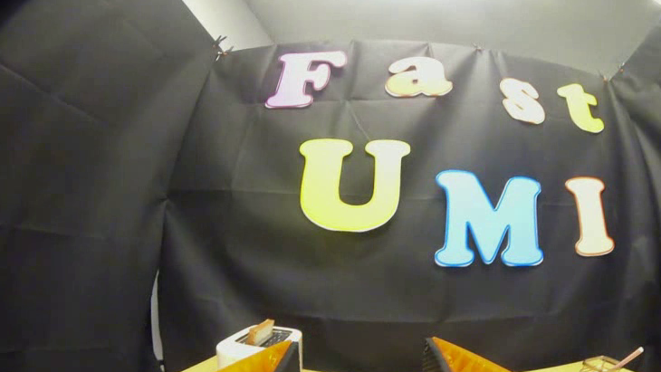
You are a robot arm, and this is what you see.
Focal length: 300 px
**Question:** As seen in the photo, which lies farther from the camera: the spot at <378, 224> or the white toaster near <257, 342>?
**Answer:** the spot at <378, 224>

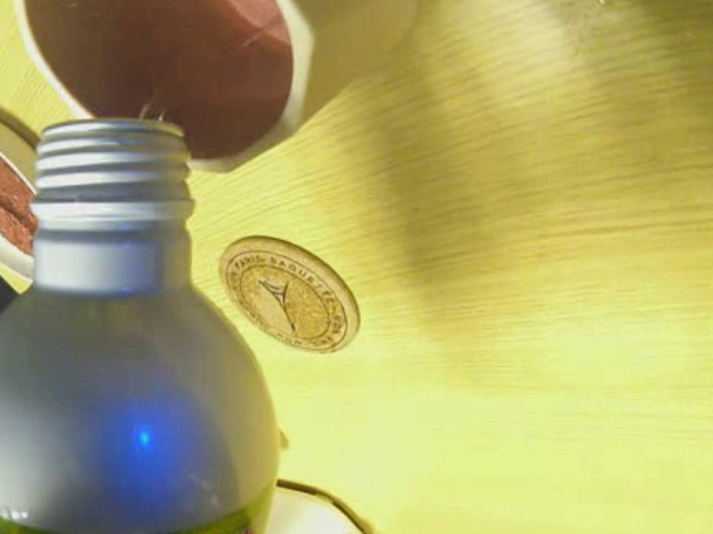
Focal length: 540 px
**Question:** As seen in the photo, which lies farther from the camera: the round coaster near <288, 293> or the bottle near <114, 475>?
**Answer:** the round coaster

